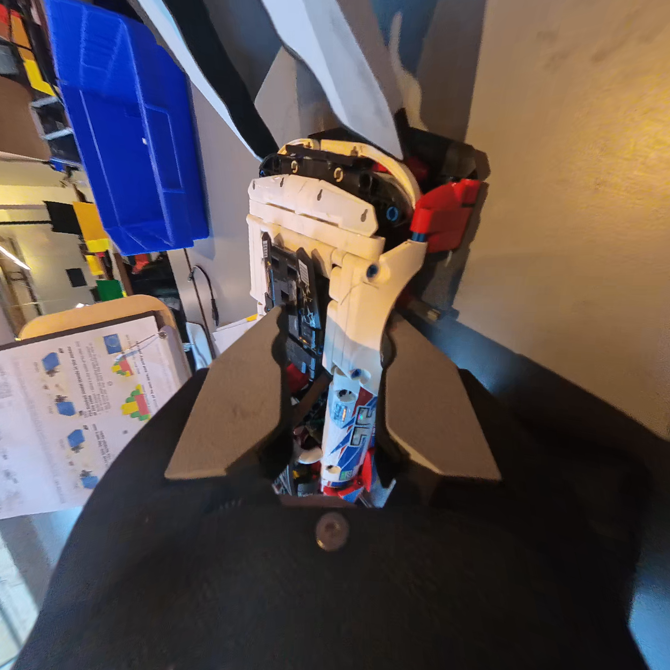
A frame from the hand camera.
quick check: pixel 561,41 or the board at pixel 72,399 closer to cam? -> Pixel 561,41
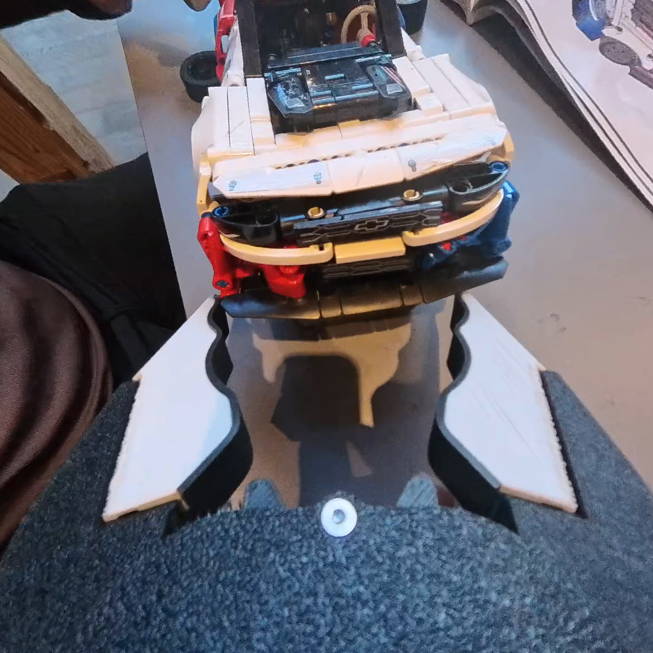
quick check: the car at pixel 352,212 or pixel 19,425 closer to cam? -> The car at pixel 352,212
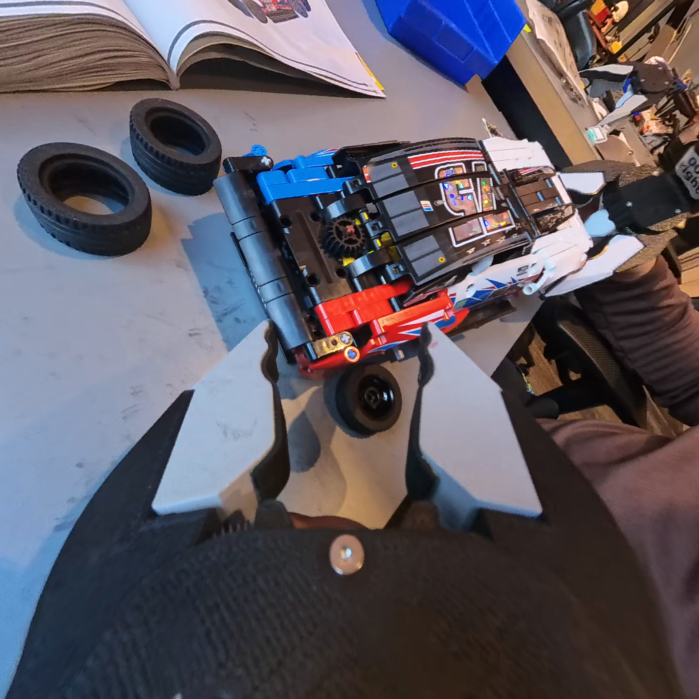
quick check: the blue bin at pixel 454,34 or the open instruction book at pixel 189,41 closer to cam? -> The open instruction book
